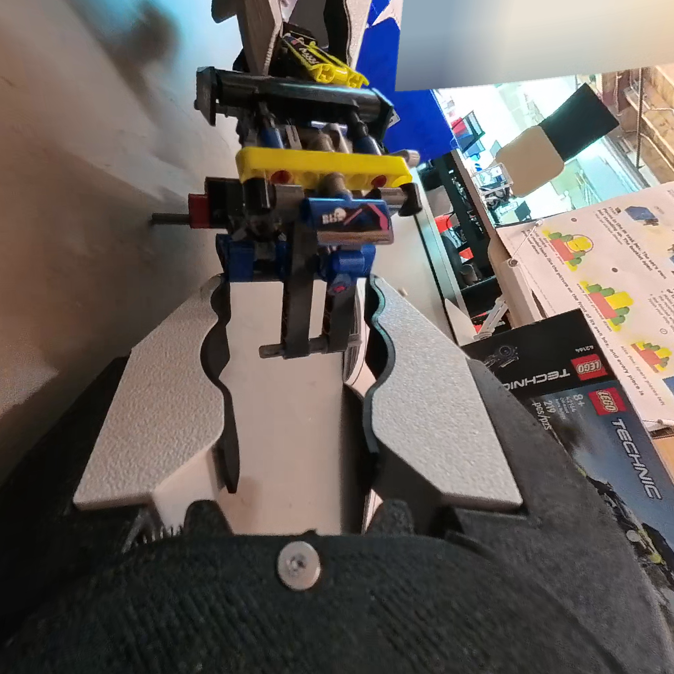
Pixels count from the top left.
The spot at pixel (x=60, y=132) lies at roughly 12.2 cm from the camera.
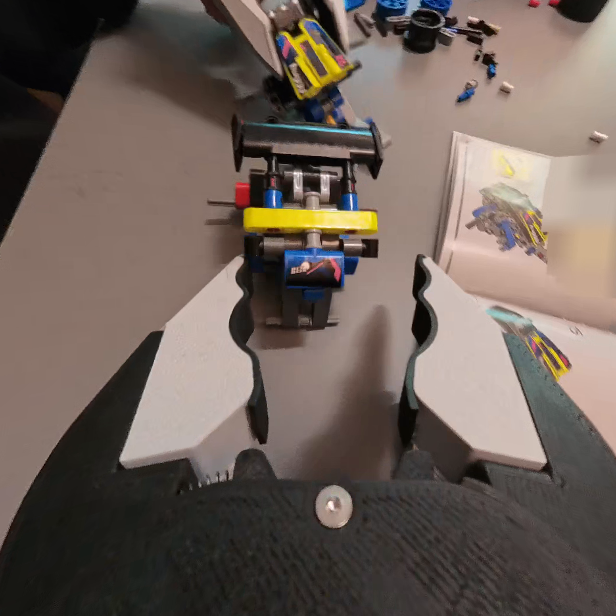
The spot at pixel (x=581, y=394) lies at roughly 14.3 cm from the camera.
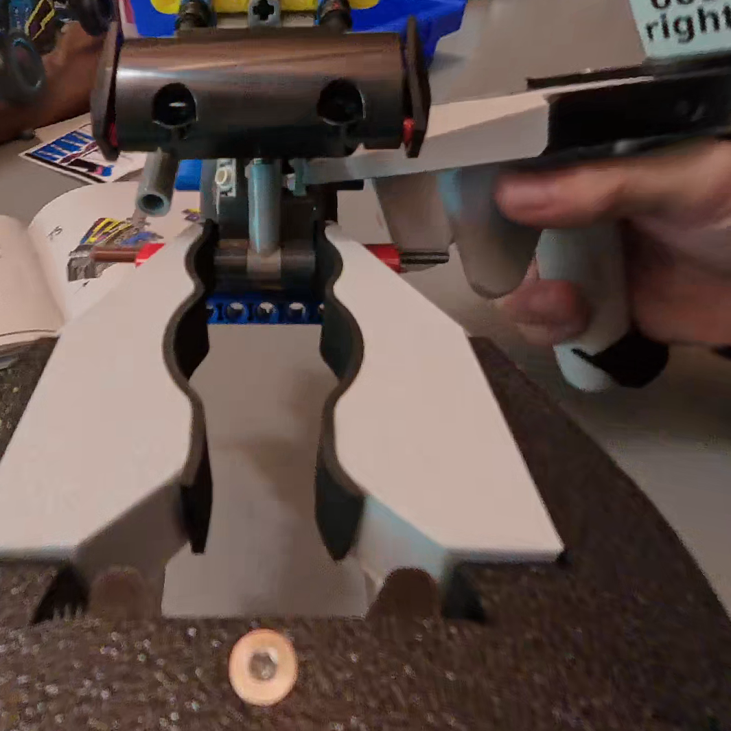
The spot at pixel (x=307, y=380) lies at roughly 24.2 cm from the camera.
